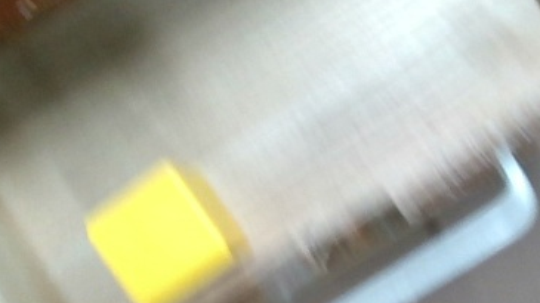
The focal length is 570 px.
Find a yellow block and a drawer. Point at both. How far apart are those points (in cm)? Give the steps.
Yellow block: at (164, 235), depth ≈ 26.2 cm
Drawer: at (339, 43), depth ≈ 30.4 cm
Difference in the image plane ≈ 12.8 cm
Depth difference = 30.4 - 26.2 = 4.2 cm
Total distance = √(difference in the image plane² + depth difference²) = √(12.8² + 4.2²) = 13.5 cm
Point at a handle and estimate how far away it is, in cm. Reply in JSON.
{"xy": [500, 222], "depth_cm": 37.9}
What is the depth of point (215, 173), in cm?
30.7
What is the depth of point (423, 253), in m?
0.388
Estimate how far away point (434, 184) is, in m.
0.271
